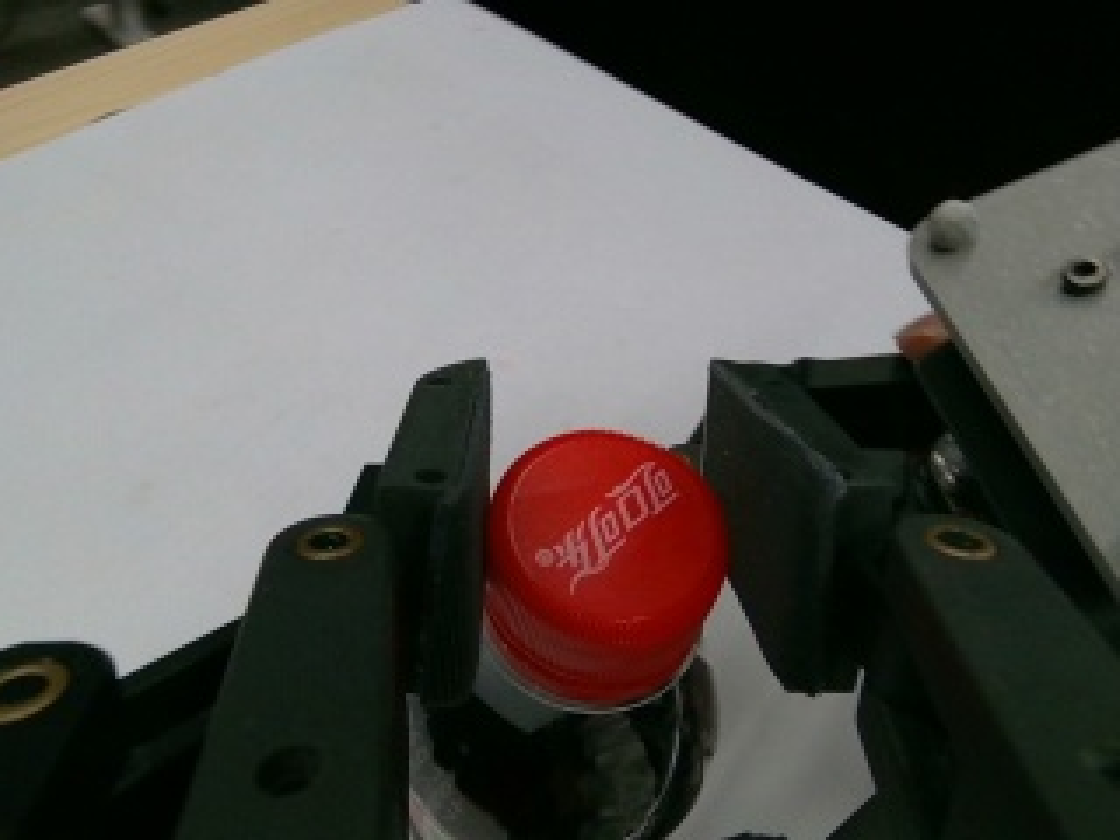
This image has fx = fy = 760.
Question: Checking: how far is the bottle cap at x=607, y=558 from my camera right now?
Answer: ~9.0 cm

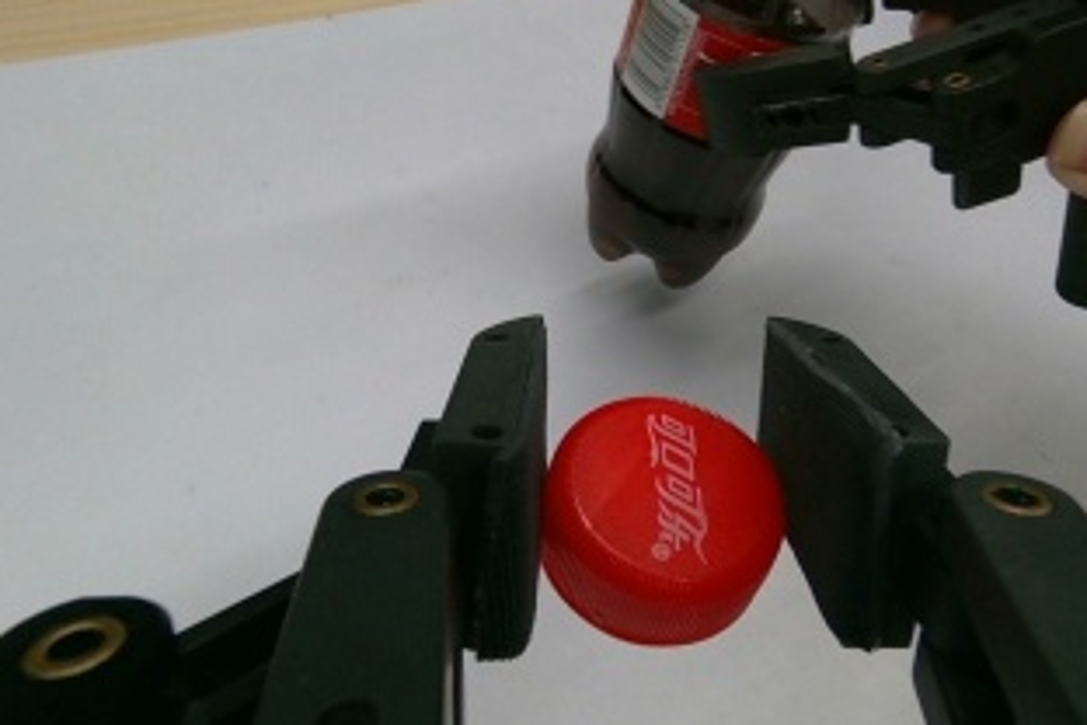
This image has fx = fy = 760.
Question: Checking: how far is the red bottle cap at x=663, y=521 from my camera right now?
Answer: ~8.7 cm

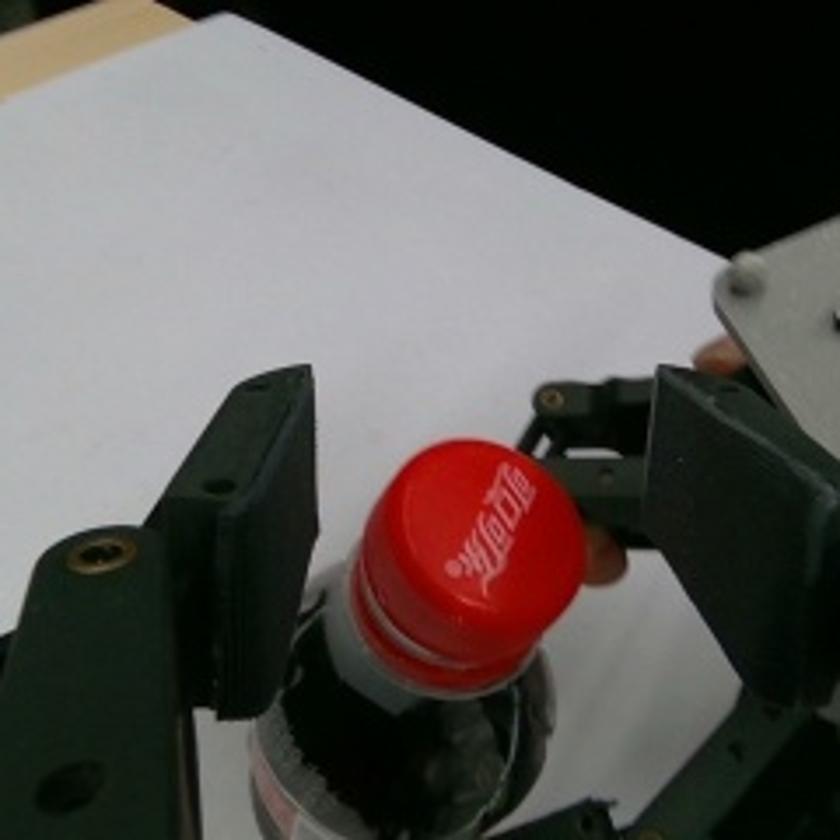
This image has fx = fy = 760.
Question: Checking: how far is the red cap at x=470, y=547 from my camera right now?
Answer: ~11.7 cm

